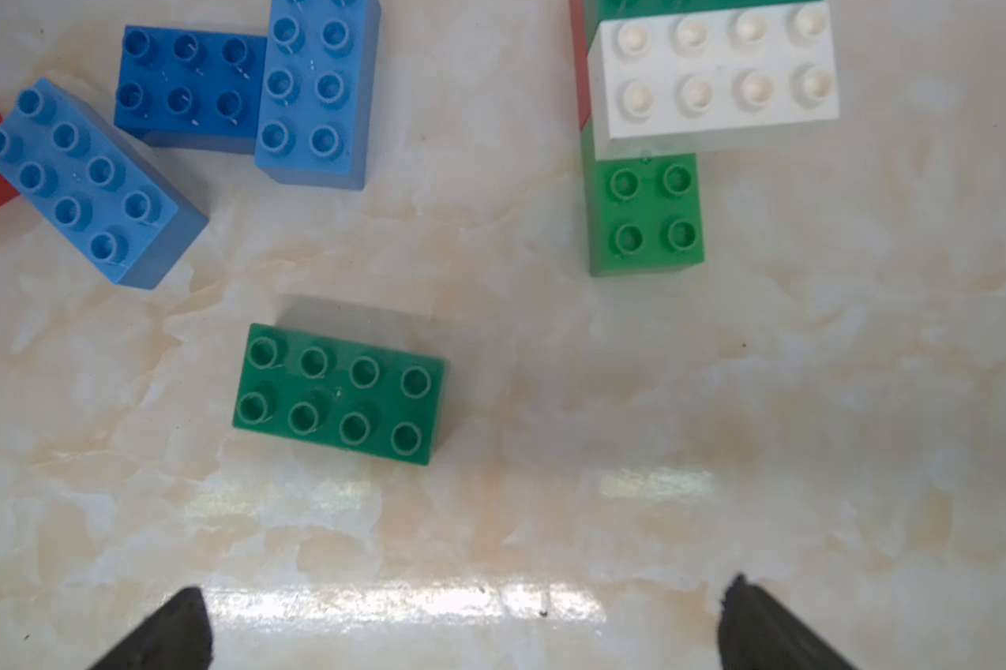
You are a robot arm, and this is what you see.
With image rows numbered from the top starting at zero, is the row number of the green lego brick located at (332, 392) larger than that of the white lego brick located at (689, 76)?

yes

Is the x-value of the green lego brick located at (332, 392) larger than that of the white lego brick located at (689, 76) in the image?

no

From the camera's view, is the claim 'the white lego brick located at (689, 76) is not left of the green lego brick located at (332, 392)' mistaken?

no

